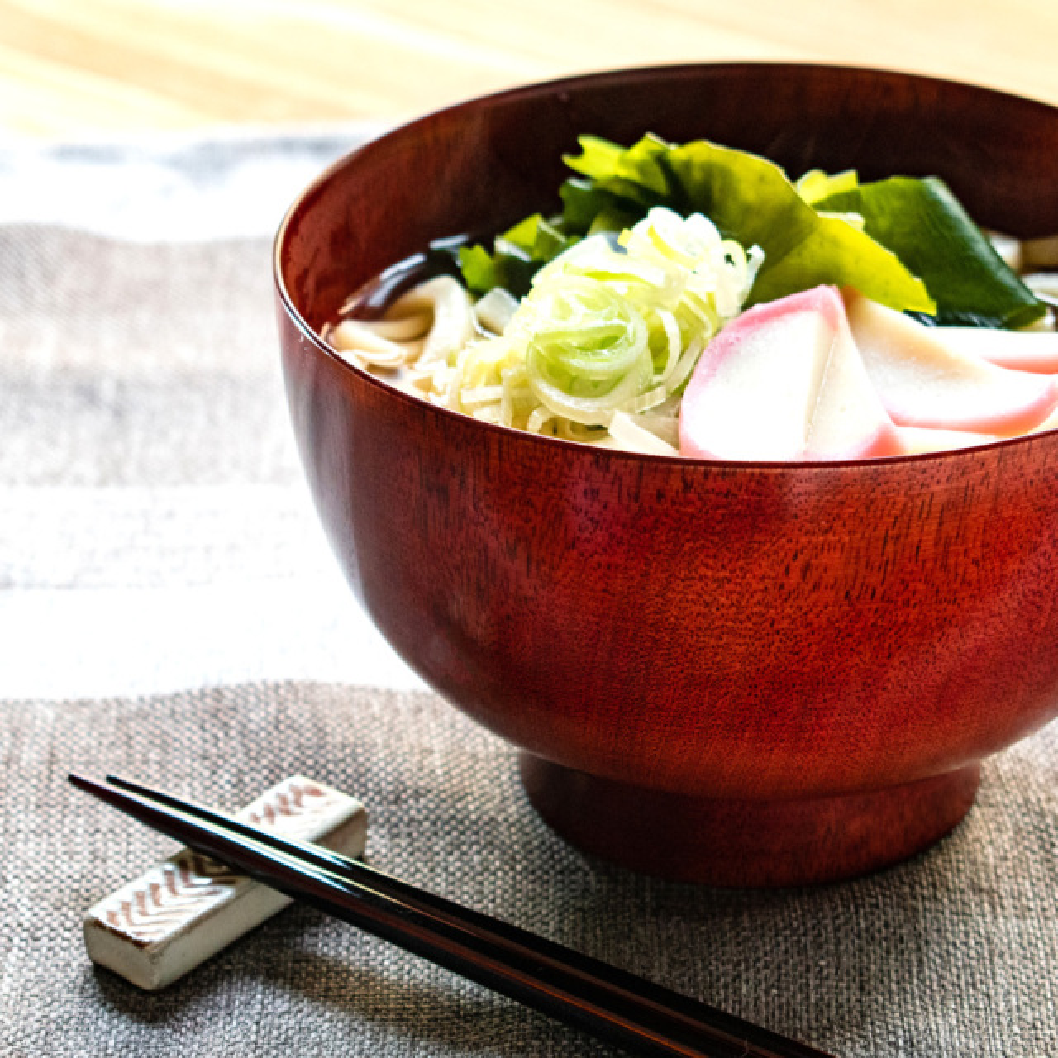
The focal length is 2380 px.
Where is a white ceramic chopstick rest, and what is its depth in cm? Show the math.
Position in the image: (214, 891)
Endpoints: (101, 964), (352, 799)
Size in the image = √((352 − 101)² + (964 − 799)²) = 300 px
Actual size ≈ 4.4 cm
Depth = focal length × actual size ÷ size in the image = 2380 × 4.4 ÷ 300 = 34.9 cm
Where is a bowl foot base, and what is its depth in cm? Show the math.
Position in the image: (746, 825)
Endpoints: (544, 819), (951, 829)
Size in the image = √((951 − 544)² + (829 − 819)²) = 407 px
Actual size ≈ 6.3 cm
Depth = focal length × actual size ÷ size in the image = 2380 × 6.3 ÷ 407 = 36.8 cm
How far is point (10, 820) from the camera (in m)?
0.381
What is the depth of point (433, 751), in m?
0.396
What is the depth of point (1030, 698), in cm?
33.5
